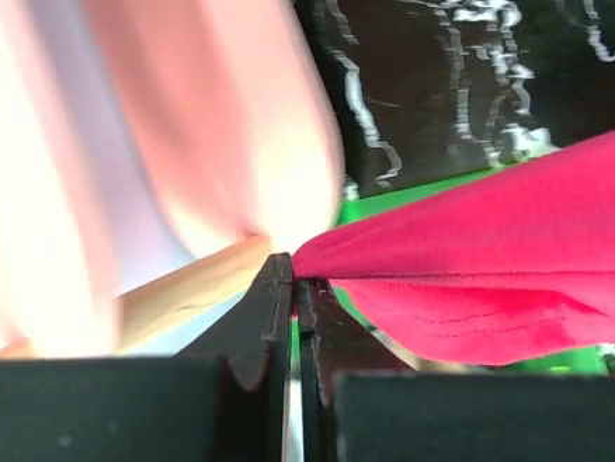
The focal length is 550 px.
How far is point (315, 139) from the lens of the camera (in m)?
0.327

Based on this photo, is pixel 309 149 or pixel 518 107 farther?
pixel 309 149

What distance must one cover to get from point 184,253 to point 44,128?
0.250 metres

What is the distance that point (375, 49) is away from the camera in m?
0.315

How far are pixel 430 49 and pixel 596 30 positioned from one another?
83 millimetres

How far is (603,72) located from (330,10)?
15.6cm

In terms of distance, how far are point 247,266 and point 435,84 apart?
0.526ft

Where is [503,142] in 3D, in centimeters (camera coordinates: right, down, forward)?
(10.4, -4.7, 28.8)

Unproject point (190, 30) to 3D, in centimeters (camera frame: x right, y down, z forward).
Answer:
(-7.9, -13.5, 35.9)

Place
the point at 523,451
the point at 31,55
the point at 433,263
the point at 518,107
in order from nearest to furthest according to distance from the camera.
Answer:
1. the point at 523,451
2. the point at 433,263
3. the point at 31,55
4. the point at 518,107

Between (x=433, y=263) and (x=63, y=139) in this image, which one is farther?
(x=63, y=139)

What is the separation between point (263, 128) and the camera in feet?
1.142

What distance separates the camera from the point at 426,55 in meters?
0.297

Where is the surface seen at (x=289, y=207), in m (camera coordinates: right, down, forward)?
(-0.011, -0.016, 0.355)

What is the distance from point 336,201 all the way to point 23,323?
184mm

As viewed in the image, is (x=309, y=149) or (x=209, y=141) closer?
(x=309, y=149)

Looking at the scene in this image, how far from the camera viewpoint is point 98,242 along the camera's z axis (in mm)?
210

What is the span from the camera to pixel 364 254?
0.455 feet

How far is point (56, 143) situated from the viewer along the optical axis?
0.200 meters

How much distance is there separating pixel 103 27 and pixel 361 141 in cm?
23.2

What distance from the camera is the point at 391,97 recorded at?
1.046 feet

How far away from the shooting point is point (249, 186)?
14.61 inches

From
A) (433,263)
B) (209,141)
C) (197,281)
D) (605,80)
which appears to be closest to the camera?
(433,263)
